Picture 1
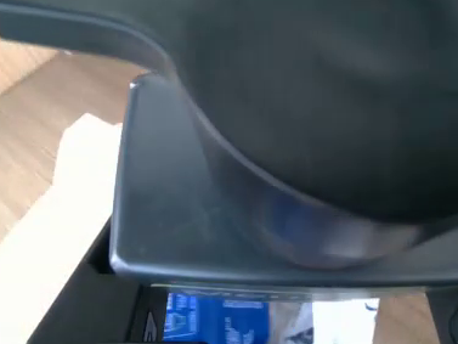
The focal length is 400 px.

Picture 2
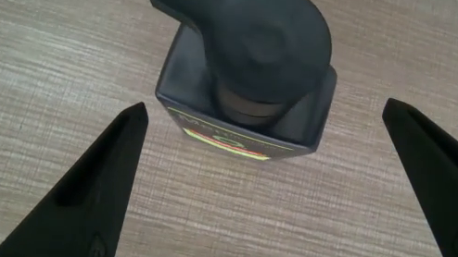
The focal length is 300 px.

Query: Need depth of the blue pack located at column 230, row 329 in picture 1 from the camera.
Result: Approx. 23.6 centimeters.
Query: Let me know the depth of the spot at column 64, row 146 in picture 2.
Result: Approx. 20.5 centimeters.
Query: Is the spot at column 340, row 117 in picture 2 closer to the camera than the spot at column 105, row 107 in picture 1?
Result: Yep.
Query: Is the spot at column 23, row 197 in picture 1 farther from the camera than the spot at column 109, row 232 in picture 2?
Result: Yep.
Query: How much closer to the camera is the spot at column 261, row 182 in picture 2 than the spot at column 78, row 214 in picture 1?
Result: 9.9 centimeters.
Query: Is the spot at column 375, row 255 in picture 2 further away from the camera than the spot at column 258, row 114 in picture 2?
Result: Yep.
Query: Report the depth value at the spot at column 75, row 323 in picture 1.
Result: Approx. 7.5 centimeters.
